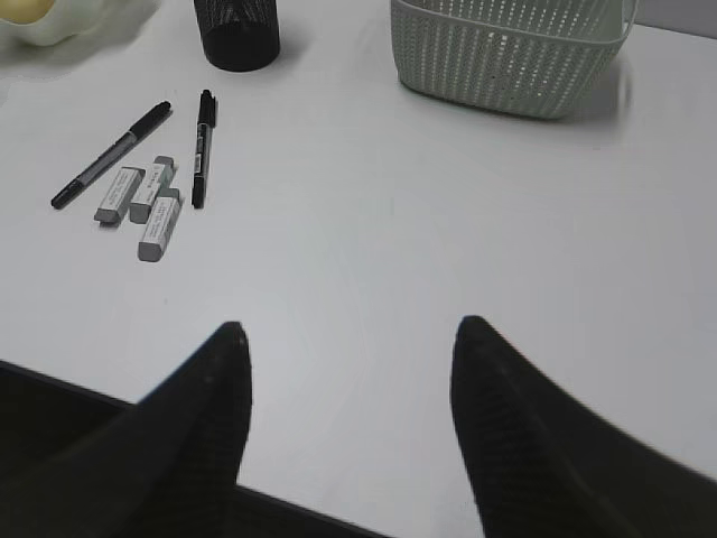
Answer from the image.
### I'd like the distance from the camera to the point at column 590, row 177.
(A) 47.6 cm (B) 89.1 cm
(A) 47.6 cm

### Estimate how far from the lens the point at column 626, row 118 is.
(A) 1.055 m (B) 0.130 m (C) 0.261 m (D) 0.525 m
(D) 0.525 m

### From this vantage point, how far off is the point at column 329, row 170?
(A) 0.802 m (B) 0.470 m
(B) 0.470 m

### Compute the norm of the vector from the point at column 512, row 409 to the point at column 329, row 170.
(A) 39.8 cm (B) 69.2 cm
(A) 39.8 cm

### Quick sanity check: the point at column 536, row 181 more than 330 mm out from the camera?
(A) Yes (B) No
(A) Yes

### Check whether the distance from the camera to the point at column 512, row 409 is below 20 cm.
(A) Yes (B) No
(A) Yes

